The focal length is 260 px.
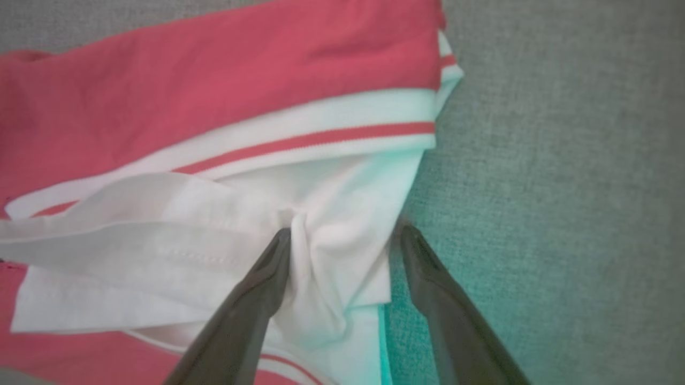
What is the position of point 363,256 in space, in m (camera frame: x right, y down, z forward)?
(0.007, 0.016, 0.096)

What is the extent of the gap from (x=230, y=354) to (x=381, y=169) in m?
0.069

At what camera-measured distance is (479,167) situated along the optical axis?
0.095 meters

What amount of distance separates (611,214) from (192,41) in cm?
16.5

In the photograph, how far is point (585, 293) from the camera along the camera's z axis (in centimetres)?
9.7

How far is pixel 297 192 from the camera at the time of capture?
9.8 centimetres

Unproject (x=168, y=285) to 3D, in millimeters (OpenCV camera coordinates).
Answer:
(-71, 29, 106)

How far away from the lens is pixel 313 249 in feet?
0.318

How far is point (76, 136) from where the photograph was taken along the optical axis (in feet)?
0.352

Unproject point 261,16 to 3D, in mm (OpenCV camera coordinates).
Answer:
(-28, -69, 90)

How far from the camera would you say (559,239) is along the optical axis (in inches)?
3.75

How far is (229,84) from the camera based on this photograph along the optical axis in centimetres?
9.3

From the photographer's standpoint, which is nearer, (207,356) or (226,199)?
(207,356)

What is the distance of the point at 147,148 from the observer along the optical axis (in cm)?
10.3

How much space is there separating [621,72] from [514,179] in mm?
50

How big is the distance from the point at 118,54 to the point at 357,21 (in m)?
0.093

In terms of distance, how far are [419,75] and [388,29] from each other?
0.059 feet

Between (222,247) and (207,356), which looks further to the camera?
(222,247)

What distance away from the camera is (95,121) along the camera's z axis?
0.105 meters

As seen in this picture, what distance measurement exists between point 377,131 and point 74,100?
0.125m

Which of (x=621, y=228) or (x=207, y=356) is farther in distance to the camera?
(x=621, y=228)
